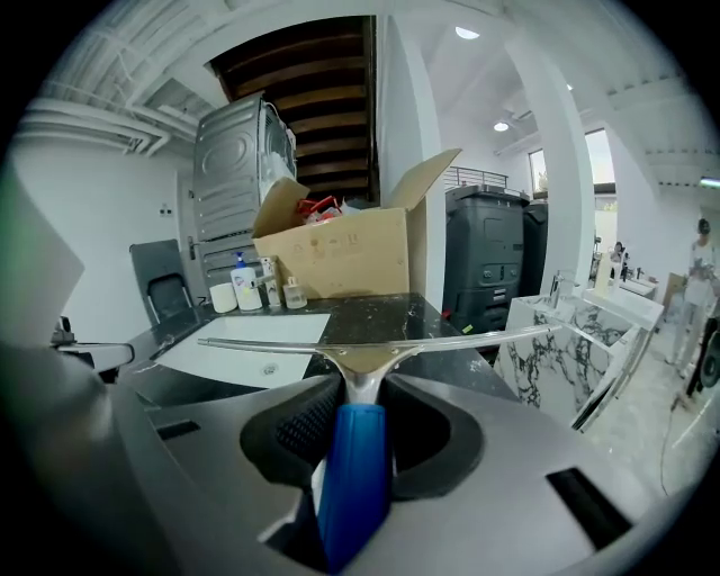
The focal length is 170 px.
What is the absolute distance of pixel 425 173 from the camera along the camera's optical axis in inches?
21.30

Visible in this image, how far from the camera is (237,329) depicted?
0.420 m

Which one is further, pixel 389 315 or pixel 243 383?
pixel 389 315

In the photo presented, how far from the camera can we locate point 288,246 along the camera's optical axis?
1.781 ft

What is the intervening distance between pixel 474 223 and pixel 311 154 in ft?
6.167

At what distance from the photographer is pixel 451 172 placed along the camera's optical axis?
327.1cm

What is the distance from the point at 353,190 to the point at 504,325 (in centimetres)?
240.5

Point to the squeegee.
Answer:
(370,347)

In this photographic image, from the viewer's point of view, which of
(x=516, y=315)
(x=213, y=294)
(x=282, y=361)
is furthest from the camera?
(x=516, y=315)

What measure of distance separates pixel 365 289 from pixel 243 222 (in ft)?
2.509

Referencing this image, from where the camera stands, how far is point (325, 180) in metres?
2.081

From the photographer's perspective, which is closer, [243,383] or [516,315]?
[243,383]

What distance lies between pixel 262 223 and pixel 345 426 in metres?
0.707

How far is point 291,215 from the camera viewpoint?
843mm

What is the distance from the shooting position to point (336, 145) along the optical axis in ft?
5.214

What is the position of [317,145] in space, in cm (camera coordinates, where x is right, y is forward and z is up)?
(-51.8, 157.5, 166.7)

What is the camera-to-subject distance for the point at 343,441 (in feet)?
0.248

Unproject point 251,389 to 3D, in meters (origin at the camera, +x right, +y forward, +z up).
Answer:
(-0.171, 0.212, -0.152)
